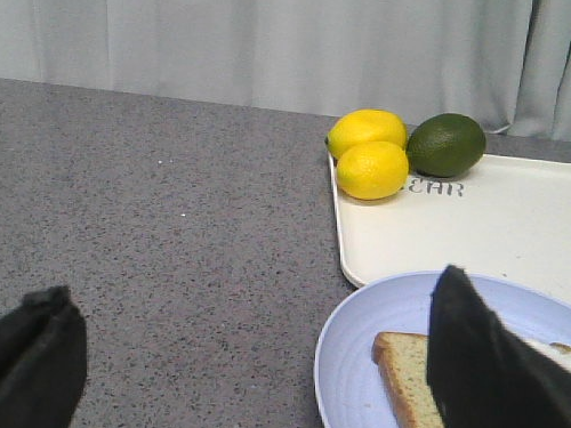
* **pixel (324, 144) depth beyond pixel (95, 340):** 300 mm
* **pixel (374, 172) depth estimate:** 528 mm
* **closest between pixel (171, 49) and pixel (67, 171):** pixel (67, 171)
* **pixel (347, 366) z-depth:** 360 mm
